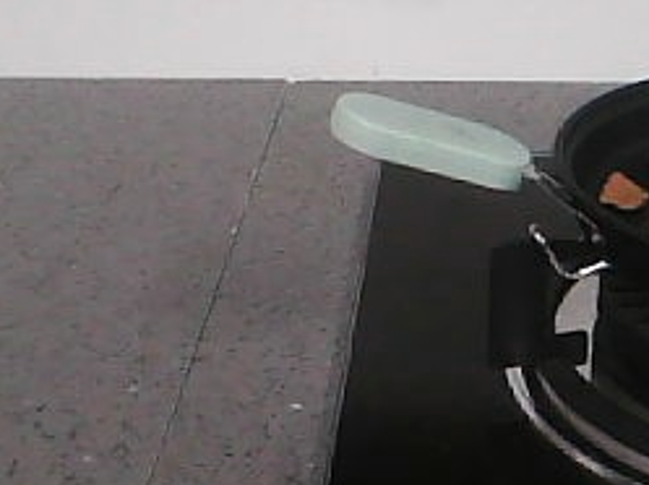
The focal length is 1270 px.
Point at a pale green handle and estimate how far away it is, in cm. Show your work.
Pixel: (394, 131)
Opposite edges: (331, 114), (530, 168)
Apparent size = sqrt((530 - 331)**2 + (168 - 114)**2) = 206 px
Physical size ~ 6.5 cm
Depth = focal length * physical size / apparent size = 1270 * 6.5 / 206 = 40.1 cm
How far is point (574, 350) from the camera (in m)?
0.446
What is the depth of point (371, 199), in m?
0.600
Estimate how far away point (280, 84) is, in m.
0.722
